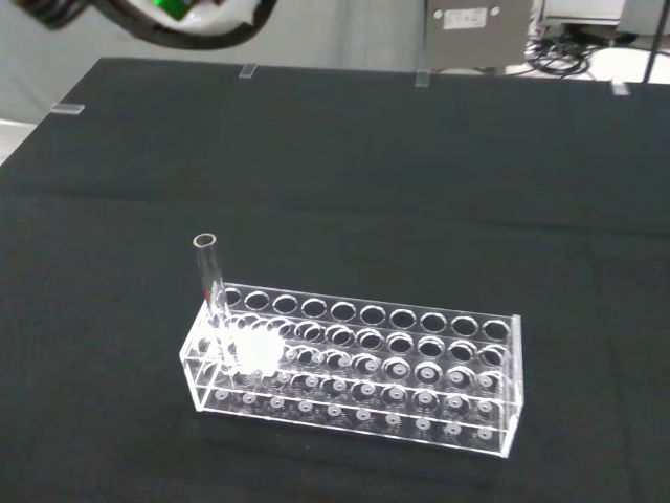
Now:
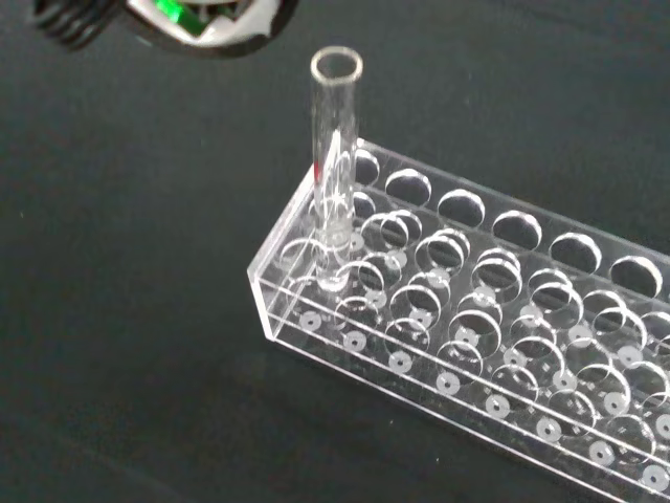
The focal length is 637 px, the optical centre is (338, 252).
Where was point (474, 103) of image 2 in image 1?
[298, 262]
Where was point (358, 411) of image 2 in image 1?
[258, 433]
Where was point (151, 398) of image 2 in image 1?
[133, 458]
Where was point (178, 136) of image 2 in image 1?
[123, 316]
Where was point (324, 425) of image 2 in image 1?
[239, 446]
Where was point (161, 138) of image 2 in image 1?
[112, 320]
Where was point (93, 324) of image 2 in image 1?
[89, 428]
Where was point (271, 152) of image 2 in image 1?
[182, 312]
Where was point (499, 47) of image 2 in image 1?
[307, 232]
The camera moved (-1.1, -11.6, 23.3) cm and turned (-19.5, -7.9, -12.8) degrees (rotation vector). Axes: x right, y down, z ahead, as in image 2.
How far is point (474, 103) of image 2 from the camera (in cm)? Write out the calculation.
Match in image 1: (298, 262)
Lens distortion: small
Without the rotation = (298, 262) rotated by (19.5, 7.9, 12.8) degrees = (410, 39)
Parallax in x = 410 - 474 = -64 px
Pixels from centre = 410 - 338 = 72 px
Depth = (focal length * move right - pixels from centre * move ahead) / parallax = (637 * (-1.1) - 72 * 23.3) / (-64) = (-700.7 - 1677.6) / (-64) = -2378.3 / (-64) = 37.2 cm
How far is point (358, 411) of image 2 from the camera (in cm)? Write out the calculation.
Match in image 1: (258, 433)
Lens distortion: small
Without the rotation = (258, 433) rotated by (19.5, 7.9, 12.8) degrees = (335, 201)
Parallax in y = 201 - 411 = -210 px
Pixels from centre = 201 - 252 = -51 px
Depth = (focal length * move down - pixels from centre * move ahead) / parallax = (637 * (-11.6) - (-51) * 23.3) / (-210) = (-7389.2 - (-1188.3)) / (-210) = -6200.9 / (-210) = 29.5 cm
